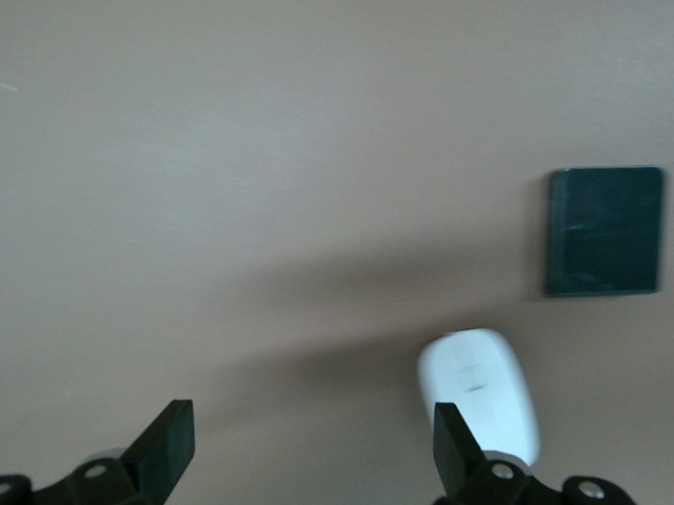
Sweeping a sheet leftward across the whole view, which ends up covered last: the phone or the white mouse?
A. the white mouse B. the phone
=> A
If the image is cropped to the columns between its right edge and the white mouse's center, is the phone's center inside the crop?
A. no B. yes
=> B
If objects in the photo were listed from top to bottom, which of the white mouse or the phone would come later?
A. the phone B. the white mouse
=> B
